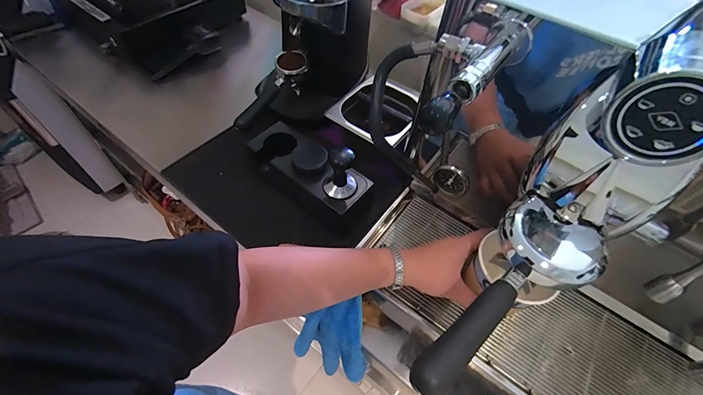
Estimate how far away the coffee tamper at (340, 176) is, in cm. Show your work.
Endpoints: (340, 148), (339, 200)
Real size: about 8.6 cm
Size in the image = sqrt((340 - 339)^2 + (200 - 148)^2) = 52 px
Focal length: about 330 px
Distance = focal length * real size / size in the image = 330 * 8.6 / 52 = 54.6 cm
